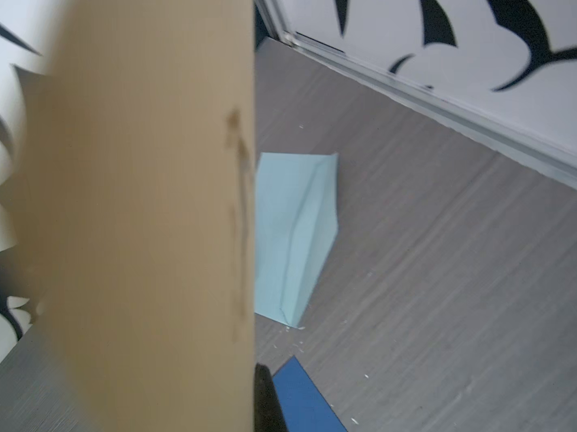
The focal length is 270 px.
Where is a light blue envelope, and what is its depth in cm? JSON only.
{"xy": [295, 178], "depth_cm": 39.9}
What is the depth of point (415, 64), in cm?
37.7
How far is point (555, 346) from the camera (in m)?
0.23
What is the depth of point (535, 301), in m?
0.25
